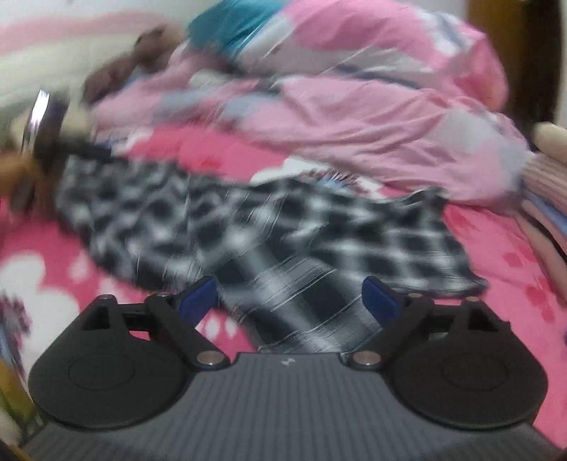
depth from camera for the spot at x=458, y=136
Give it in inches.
about 18.1 in
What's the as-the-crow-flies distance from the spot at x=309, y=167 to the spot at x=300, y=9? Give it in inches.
about 21.7 in
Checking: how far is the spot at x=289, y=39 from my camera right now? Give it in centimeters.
about 65.1 cm
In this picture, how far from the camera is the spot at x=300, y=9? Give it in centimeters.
about 62.9 cm
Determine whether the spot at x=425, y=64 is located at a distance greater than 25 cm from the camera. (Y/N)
Y
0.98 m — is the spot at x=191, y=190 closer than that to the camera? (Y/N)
Y
